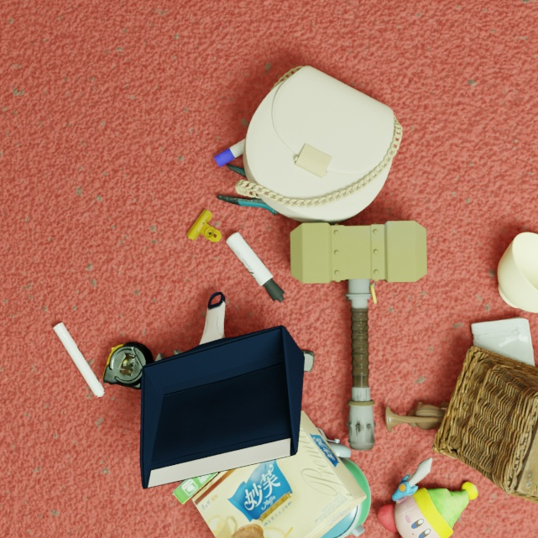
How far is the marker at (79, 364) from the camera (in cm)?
121.0
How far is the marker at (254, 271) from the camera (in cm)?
117.6
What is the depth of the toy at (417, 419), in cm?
112.2
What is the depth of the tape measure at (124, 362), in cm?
118.9
